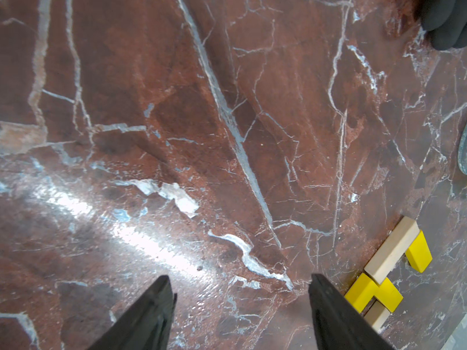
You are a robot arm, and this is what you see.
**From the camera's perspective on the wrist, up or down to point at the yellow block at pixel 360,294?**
down

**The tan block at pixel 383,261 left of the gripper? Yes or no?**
no

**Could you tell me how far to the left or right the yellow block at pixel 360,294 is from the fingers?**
right by 15.5 cm

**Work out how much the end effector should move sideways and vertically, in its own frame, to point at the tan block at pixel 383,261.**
right by 18.5 cm; down by 12.3 cm

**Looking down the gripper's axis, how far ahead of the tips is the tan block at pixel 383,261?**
11.7 cm

